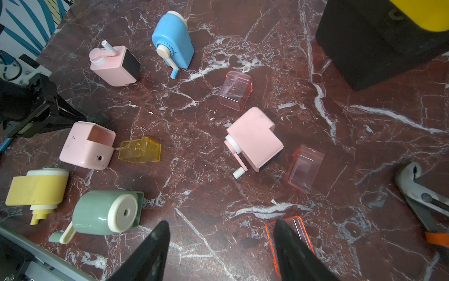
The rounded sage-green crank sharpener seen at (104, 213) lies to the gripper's left.
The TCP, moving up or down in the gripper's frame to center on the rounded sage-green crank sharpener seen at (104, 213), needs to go 94 mm down.
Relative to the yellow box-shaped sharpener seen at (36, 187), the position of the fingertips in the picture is lower.
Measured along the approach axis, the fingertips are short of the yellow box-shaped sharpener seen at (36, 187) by 159 mm.
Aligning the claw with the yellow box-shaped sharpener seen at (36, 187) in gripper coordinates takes 345 mm to the left and 120 mm down.
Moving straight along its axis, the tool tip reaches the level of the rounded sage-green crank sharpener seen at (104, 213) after 86 mm.
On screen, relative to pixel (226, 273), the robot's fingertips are higher.
